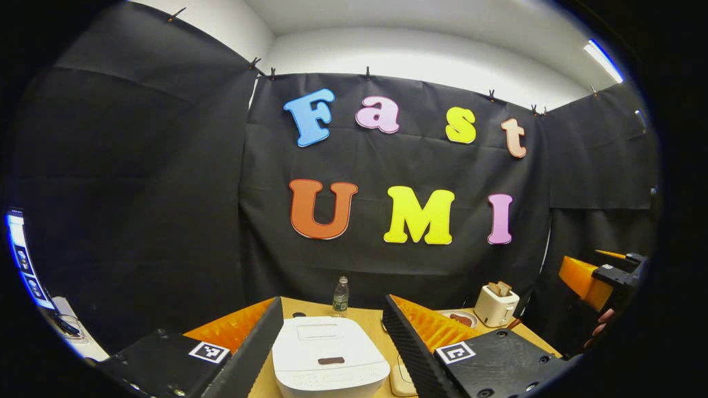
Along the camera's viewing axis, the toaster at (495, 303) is 603 millimeters out.
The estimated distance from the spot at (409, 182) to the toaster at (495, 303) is 699 millimeters.
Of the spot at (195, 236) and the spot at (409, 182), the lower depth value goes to the spot at (195, 236).
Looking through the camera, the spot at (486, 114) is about 926 millimeters away.
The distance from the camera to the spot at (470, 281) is 894 millimeters.
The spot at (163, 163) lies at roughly 536 millimeters from the camera.
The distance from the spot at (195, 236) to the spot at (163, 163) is 347 millimeters.
